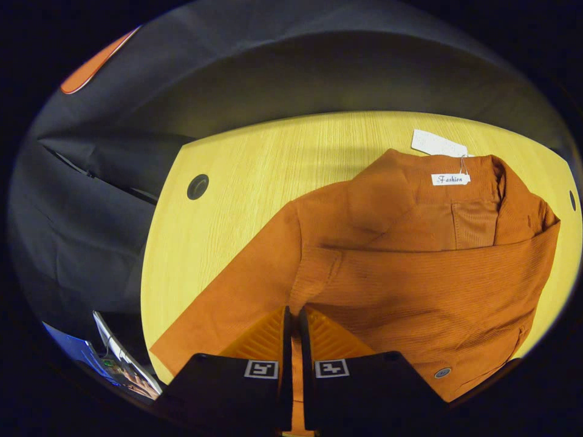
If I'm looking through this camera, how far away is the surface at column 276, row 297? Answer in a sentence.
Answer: The z-distance from the camera to the surface at column 276, row 297 is 8.0 inches.
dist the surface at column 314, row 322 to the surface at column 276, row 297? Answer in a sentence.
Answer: Taking depth into account, the surface at column 314, row 322 and the surface at column 276, row 297 are 3.7 inches apart.
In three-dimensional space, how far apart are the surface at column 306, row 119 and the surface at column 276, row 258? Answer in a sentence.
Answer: A straight line from the surface at column 306, row 119 to the surface at column 276, row 258 would be 10.4 inches long.
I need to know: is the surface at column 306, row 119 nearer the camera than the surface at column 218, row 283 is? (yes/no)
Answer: No.
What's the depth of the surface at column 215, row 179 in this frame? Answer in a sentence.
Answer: The surface at column 215, row 179 is at a depth of 12.7 inches.
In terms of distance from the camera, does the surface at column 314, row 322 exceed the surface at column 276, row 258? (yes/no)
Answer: No.
